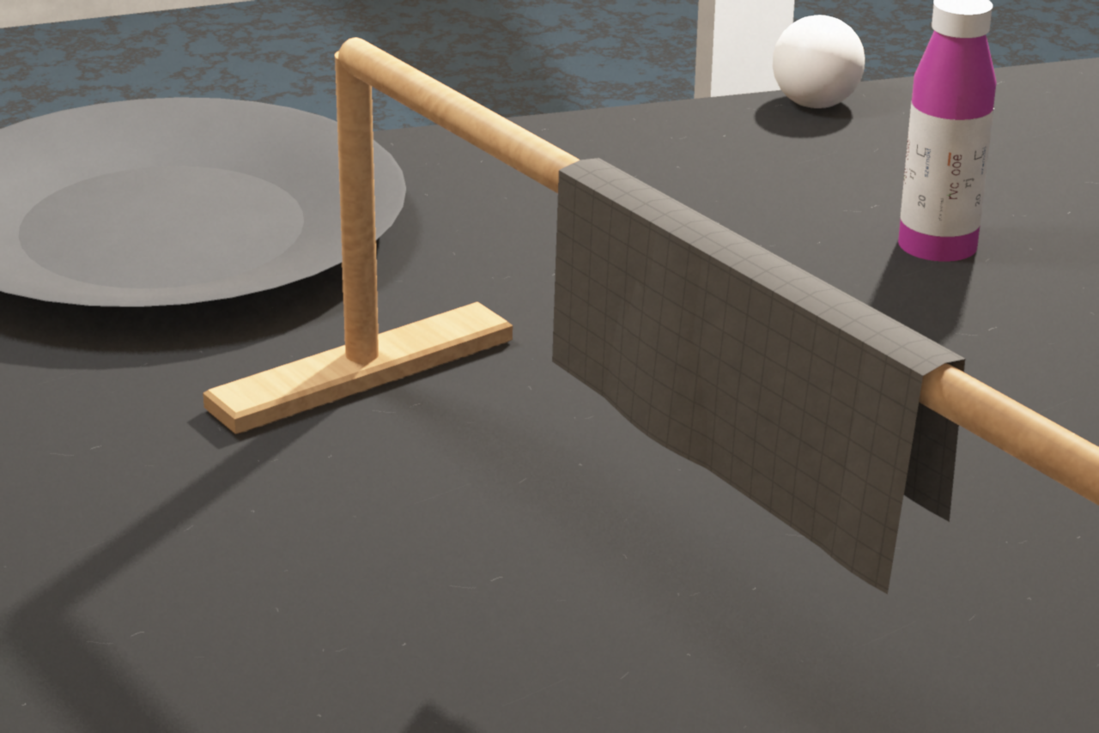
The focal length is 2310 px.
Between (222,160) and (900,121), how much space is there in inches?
16.32

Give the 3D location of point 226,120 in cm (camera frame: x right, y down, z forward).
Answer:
(-19.1, -14.5, 136.4)

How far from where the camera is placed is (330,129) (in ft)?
4.411

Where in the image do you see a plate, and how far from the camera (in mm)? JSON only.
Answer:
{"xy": [173, 201], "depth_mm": 1297}

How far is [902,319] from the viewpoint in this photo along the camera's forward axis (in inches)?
46.93

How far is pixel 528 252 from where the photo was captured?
1.255 meters

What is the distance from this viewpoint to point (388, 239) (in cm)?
126.7

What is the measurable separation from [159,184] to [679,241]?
524 mm

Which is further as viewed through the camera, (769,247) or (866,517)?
(769,247)

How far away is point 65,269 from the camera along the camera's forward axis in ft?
4.005

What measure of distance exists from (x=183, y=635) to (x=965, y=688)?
0.317 metres

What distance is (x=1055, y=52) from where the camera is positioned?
3824 millimetres

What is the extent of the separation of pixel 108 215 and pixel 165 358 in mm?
165

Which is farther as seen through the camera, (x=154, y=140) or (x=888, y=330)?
(x=154, y=140)

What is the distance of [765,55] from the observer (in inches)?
102.08

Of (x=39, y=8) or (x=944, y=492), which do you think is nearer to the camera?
(x=944, y=492)

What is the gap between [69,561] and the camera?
98.9cm

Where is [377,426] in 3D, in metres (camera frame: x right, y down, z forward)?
(-0.081, 0.028, 1.091)
